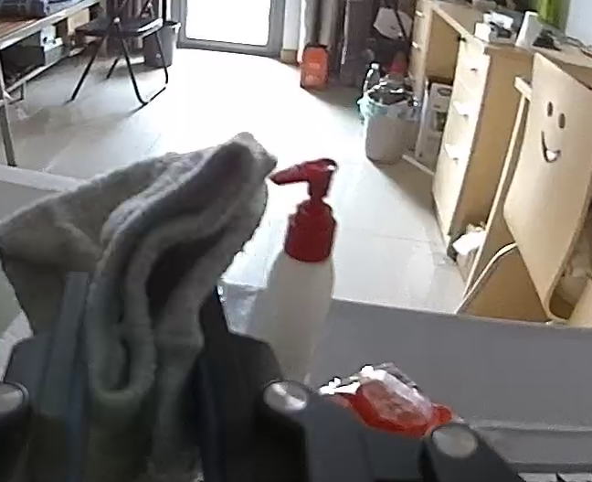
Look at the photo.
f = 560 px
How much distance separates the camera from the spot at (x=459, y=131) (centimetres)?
190.8
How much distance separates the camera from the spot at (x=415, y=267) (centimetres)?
195.2
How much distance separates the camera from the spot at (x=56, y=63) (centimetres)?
319.4
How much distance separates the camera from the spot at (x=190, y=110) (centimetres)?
282.3
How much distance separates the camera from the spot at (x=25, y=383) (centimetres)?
8.2
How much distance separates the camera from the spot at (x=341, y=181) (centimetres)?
238.8
